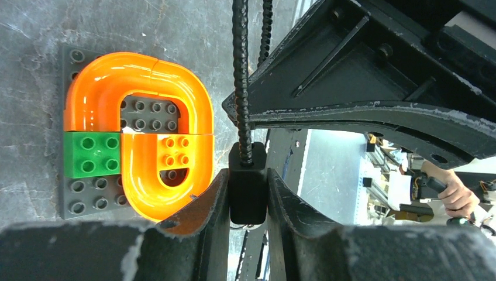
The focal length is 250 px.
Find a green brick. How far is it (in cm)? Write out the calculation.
Location: (92, 148)
Edge pixels: (92, 132), (92, 176)
Apparent span = 176 - 132 = 44 px
True span ≈ 3.1 cm
Depth = focal length * true span / apparent span = 250 * 3.1 / 44 = 17.6 cm
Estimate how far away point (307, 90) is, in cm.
12.5
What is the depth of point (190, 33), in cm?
27.7
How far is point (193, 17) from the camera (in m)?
0.280
